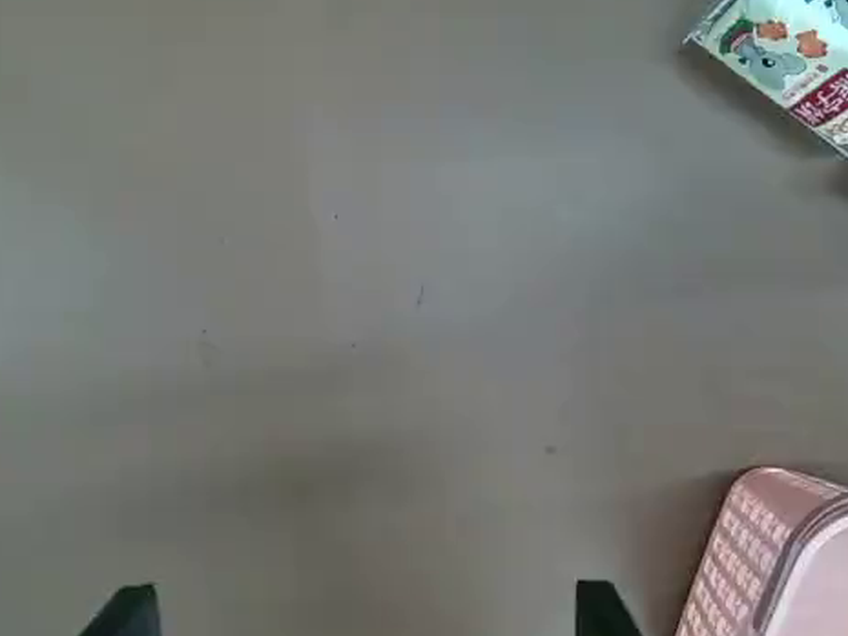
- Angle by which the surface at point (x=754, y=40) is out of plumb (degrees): 8
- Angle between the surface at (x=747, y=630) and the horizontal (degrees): 85
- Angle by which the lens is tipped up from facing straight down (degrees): 4
